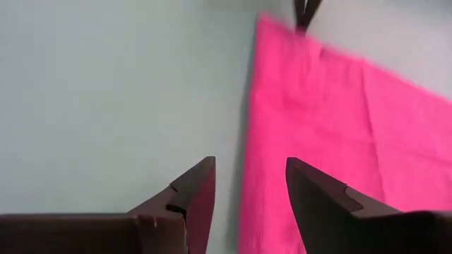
**Question:** how far forward along the gripper's pointing direction is the pink towel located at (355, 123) relative to the finger tips
A: 150 mm B: 542 mm C: 1031 mm D: 285 mm
**Answer:** A

**Question:** Give the lateral move that would center the gripper on the pink towel.
A: right 136 mm B: left 136 mm
**Answer:** A

